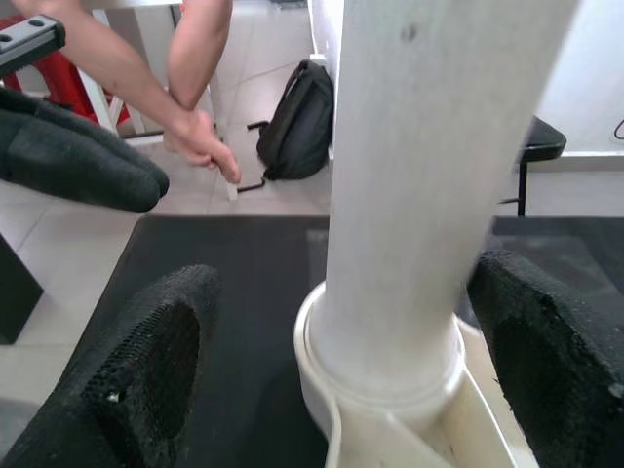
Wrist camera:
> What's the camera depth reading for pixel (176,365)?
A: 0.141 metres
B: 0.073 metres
B
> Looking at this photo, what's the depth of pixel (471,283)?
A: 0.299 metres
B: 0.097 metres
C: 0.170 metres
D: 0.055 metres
B
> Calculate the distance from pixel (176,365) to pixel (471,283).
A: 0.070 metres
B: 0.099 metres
A
